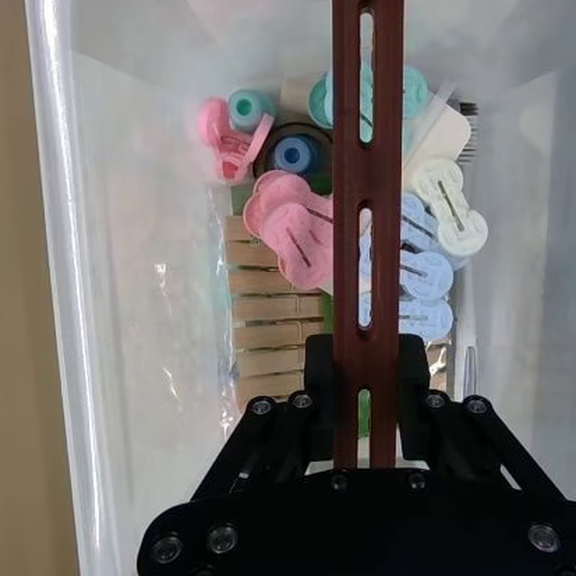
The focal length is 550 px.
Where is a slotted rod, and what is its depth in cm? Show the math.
Location: (367, 197)
Edges: (332, 214), (400, 214)
Apparent size = 400 - 332 = 68 px
Physical size ≈ 1.9 cm
Depth = focal length · physical size / apparent size = 550 · 1.9 / 68 = 15.4 cm
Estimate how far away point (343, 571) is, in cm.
10.3
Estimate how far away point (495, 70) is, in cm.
29.3
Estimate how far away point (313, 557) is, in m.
0.105
